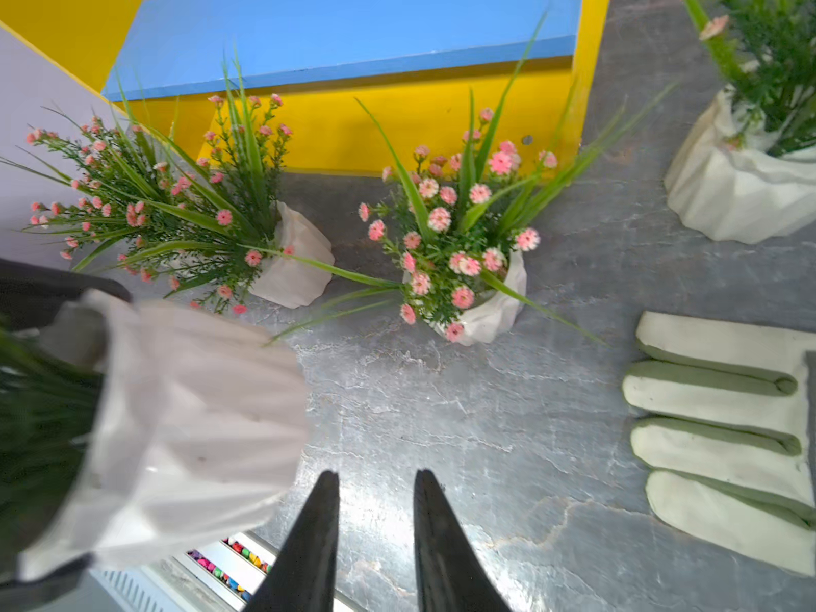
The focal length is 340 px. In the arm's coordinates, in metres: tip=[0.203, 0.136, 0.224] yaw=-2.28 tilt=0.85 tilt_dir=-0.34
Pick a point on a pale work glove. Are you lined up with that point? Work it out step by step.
Pale work glove: pixel (727, 423)
Spot straight below the gripper: (473, 443)
Gap right in the image ≈ 0.161 m
Gap up in the image ≈ 0.017 m
Image right, in the arm's axes = (cos(yaw), sin(yaw)) = (cos(-2.28), sin(-2.28)) = (-0.651, -0.759)
Image up, in the arm's axes = (-sin(yaw), cos(yaw)) = (0.759, -0.651)
Move = gap right × image right + gap up × image up = 0.161 × (-0.651, -0.759) + 0.017 × (0.759, -0.651) = (-0.092, -0.133) m
New position = tip + move = (0.203, 0.136) + (-0.092, -0.133) = (0.111, 0.003) m
Distance to move = √((-0.092)² + (-0.133)²) = 0.162 m
Lined up (within 0.02 m)? 0.162 ≥ 0.02, so no
